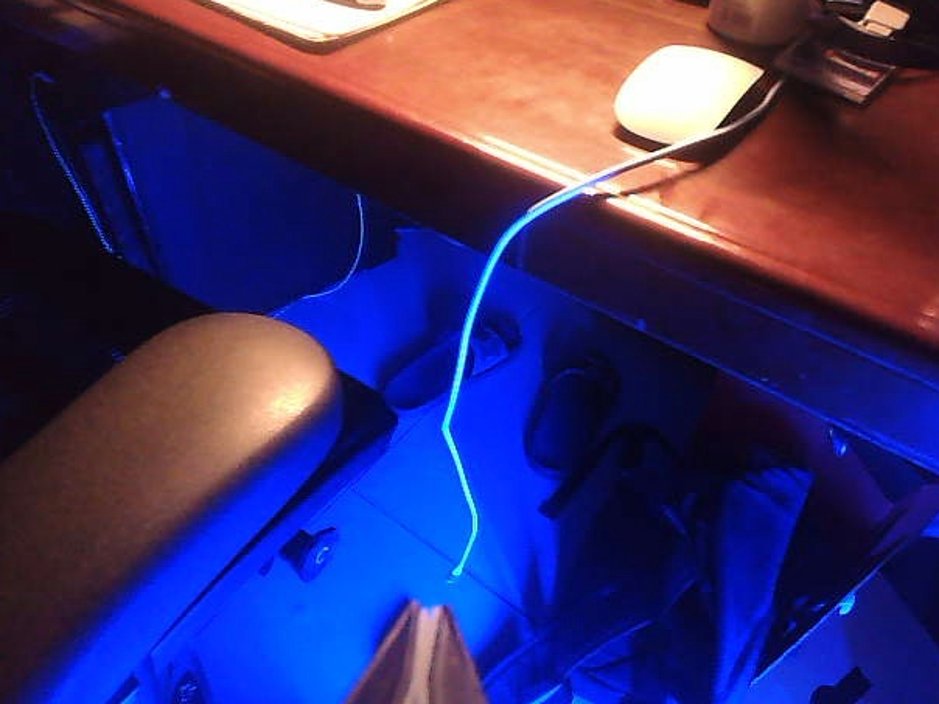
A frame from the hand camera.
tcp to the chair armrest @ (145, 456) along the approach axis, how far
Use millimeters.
150 millimeters

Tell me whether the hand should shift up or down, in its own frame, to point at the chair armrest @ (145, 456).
down

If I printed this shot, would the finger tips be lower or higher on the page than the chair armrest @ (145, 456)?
lower

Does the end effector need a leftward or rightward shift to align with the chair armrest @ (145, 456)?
left

